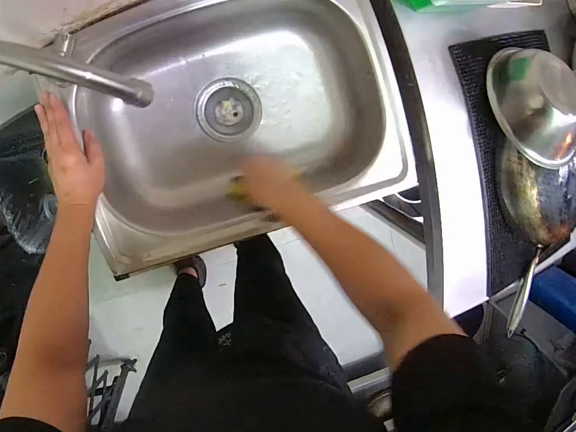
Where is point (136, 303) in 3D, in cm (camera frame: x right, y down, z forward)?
(-60.8, 35.9, 133.3)

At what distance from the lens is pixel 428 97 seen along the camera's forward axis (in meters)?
0.472

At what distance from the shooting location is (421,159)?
0.538 metres

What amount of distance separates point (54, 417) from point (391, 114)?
1.822ft

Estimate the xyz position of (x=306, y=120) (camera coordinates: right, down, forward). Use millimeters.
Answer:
(37, -165, 611)

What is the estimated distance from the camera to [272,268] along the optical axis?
0.903m

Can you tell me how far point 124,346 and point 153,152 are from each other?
46.18 inches

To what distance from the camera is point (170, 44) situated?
19.64 inches

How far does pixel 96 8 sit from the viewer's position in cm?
34.0

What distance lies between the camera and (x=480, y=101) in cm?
47.8

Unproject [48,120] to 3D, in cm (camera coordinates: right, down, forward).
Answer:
(-30.0, -13.3, 37.5)

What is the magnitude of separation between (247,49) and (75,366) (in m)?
0.548

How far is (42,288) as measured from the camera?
0.998 feet

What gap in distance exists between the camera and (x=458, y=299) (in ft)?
1.891

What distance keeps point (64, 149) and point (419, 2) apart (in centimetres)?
52.8

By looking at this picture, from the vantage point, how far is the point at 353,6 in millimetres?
448
